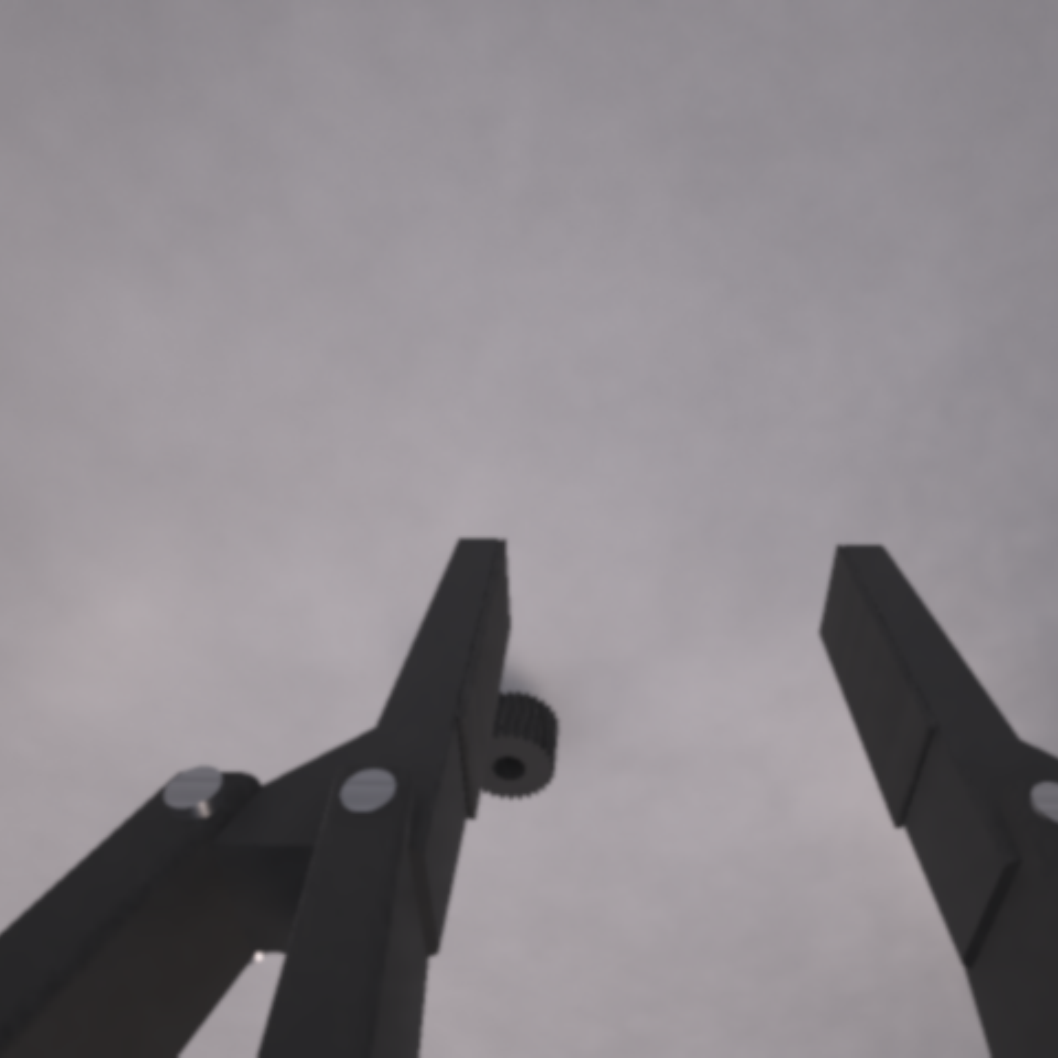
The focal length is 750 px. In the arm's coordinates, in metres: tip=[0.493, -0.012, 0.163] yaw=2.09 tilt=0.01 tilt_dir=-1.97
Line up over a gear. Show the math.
Gear: pixel (523, 739)
Going straight down, the gripper lands at: (642, 360)
Offset right in the picture ≈ -0.034 m
Offset up in the picture ≈ -0.124 m
Picture right, in the arm's axes = (cos(yaw), sin(yaw)) = (cos(2.09), sin(2.09)) = (-0.496, 0.868)
Picture up, in the arm's axes = (-sin(yaw), cos(yaw)) = (-0.868, -0.496)
Move = offset right * picture right + offset up * picture up = -0.034 * (-0.496, 0.868) + (-0.124) * (-0.868, -0.496) = (0.124, 0.032) m
Target = tip + move = (0.493, -0.012) + (0.124, 0.032) = (0.617, 0.020) m
Length of the move = sqrt(0.124^2 + 0.032^2) = 0.128 m
Lined up before moving (within 0.02 m)? 0.128 >= 0.02, so no
